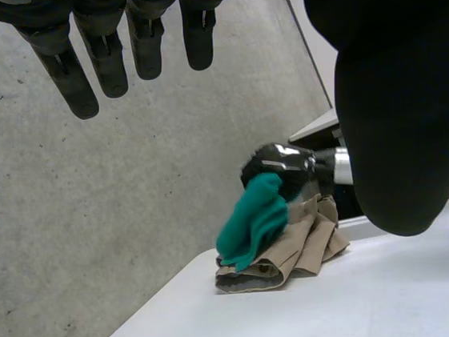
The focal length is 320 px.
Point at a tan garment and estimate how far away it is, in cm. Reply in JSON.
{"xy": [310, 240], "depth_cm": 58.6}
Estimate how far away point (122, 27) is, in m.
0.99
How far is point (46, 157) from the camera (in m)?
0.69
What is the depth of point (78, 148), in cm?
76.1
